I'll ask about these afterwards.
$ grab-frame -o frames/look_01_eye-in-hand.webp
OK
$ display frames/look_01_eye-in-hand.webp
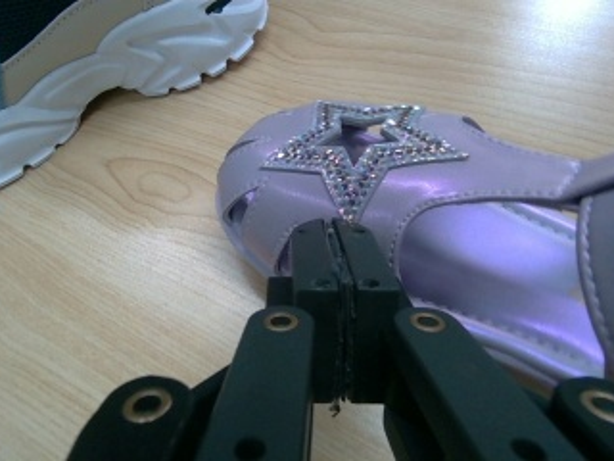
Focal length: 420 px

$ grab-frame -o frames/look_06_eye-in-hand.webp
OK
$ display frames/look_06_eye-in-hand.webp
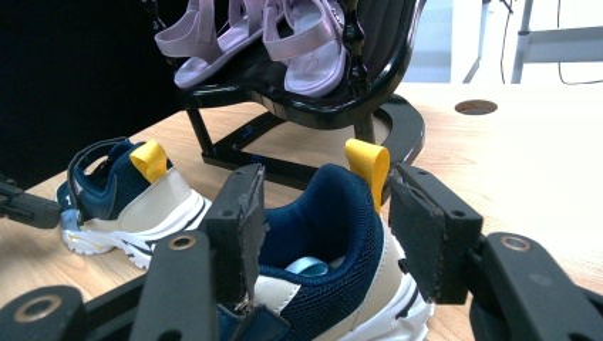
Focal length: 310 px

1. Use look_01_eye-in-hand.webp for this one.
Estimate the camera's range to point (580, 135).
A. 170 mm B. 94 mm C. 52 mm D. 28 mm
A
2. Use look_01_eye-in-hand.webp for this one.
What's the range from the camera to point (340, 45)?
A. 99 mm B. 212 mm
B
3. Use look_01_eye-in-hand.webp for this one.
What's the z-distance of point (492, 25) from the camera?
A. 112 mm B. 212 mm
B
